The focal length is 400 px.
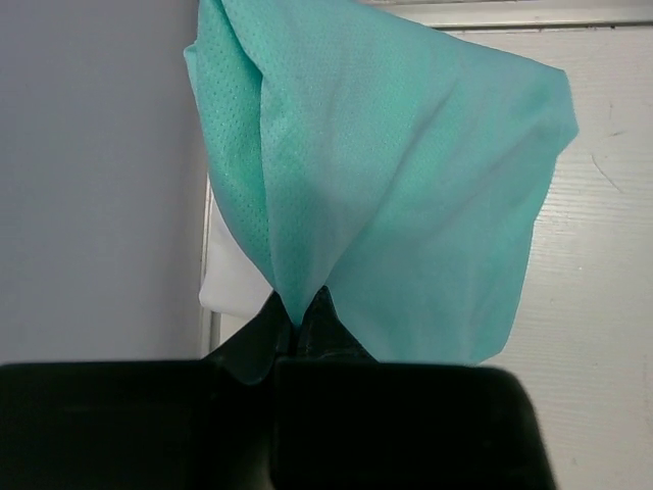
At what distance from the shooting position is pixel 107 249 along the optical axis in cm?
29.9

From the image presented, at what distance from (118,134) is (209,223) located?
0.321 ft

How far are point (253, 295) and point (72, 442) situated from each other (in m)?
0.30

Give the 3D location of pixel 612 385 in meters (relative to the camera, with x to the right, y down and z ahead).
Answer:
(0.238, 0.110, 0.321)

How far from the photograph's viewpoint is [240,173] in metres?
0.11

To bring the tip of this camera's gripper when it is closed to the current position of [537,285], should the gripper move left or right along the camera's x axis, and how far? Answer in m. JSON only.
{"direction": "right", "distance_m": 0.187}

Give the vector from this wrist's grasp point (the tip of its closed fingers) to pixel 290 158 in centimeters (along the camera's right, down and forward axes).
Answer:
(-0.3, -4.2, -3.7)

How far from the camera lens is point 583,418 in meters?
0.33

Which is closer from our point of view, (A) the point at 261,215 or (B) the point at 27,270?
(A) the point at 261,215

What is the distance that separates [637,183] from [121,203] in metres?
0.41

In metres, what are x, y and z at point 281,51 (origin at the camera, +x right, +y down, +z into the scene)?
(-0.010, -0.054, 0.109)

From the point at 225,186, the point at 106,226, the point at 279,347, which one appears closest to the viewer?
the point at 279,347

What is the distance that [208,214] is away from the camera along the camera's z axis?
381mm

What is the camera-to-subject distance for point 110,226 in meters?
0.30

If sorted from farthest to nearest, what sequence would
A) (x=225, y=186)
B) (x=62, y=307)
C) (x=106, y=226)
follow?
(x=106, y=226) → (x=62, y=307) → (x=225, y=186)

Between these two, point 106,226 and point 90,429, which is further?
point 106,226

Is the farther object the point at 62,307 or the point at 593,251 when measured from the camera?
the point at 593,251

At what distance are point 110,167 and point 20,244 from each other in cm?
8.8

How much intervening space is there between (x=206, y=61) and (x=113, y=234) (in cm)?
23.8

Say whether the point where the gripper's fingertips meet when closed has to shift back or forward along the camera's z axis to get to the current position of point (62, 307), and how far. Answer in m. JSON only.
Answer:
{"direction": "forward", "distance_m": 0.114}

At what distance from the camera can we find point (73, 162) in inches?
10.34

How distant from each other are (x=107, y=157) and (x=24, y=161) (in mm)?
66

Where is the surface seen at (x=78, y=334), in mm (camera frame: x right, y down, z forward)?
(-169, 60, 278)

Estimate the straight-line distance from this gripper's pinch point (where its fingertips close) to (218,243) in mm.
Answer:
207

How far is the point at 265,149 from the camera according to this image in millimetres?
111

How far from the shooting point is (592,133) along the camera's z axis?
0.32 metres

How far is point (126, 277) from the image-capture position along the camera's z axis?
0.32 meters
